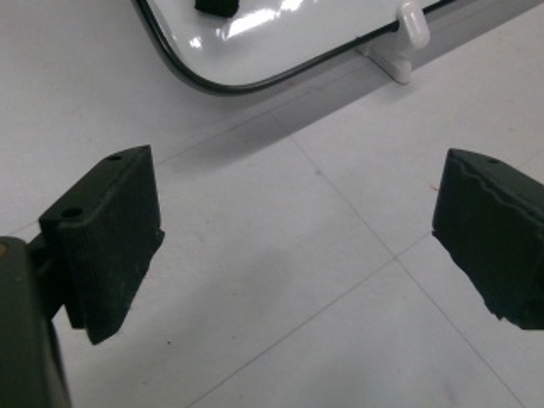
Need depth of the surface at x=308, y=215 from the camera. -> 15.8 centimetres.
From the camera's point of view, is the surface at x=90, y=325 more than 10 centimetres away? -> No.
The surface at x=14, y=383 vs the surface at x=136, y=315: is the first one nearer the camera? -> Yes.
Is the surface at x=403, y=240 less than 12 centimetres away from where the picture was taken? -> No.
